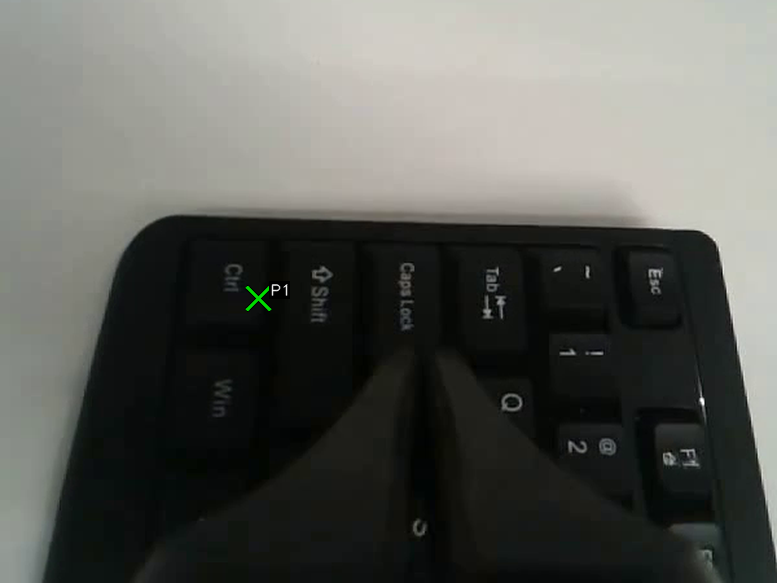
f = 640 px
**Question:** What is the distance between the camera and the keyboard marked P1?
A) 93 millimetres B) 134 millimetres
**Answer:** B)

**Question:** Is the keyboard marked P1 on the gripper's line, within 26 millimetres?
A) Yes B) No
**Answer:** B)

